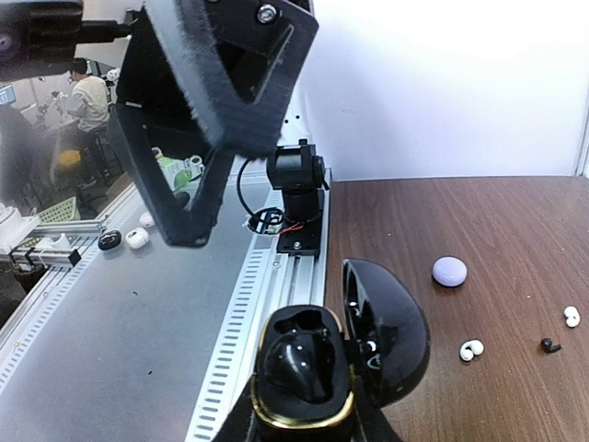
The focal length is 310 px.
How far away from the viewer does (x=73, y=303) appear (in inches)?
16.91

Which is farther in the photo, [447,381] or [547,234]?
[547,234]

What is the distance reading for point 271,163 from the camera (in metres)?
0.473

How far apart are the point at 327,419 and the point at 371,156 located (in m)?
0.687

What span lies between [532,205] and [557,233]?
0.098 meters

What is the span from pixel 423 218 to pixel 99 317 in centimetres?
56.7

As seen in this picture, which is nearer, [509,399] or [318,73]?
[509,399]

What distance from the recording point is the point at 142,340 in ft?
1.193

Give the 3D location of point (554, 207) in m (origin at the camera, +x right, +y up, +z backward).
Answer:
(0.531, 0.024, -0.498)

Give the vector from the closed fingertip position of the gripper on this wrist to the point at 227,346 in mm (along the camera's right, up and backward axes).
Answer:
(-88, -100, -259)

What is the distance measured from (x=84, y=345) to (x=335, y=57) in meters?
0.689

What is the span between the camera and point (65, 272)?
50.5cm

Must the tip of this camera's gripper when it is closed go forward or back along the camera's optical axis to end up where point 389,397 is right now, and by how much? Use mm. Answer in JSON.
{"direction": "back", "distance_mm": 19}

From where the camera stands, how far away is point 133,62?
4.12 inches

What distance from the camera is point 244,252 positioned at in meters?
0.505

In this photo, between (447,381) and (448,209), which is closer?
(447,381)

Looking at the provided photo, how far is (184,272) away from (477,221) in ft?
1.673

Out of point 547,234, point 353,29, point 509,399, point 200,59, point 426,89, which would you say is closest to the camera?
point 200,59

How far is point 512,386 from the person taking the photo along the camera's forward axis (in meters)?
0.248

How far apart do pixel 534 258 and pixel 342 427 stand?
0.497 metres

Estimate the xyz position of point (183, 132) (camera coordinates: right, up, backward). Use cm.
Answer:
(-5.2, 3.9, -13.0)

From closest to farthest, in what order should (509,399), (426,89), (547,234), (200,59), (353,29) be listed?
1. (200,59)
2. (509,399)
3. (547,234)
4. (353,29)
5. (426,89)

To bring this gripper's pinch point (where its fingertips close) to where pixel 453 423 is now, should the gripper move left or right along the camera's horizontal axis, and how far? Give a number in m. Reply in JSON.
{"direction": "right", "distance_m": 0.150}

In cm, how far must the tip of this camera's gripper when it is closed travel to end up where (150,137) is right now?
11.8

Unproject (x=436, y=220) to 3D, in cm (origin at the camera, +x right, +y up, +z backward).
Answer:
(24.3, -0.3, -51.7)

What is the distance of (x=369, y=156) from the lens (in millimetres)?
703

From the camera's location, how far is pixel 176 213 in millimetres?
100
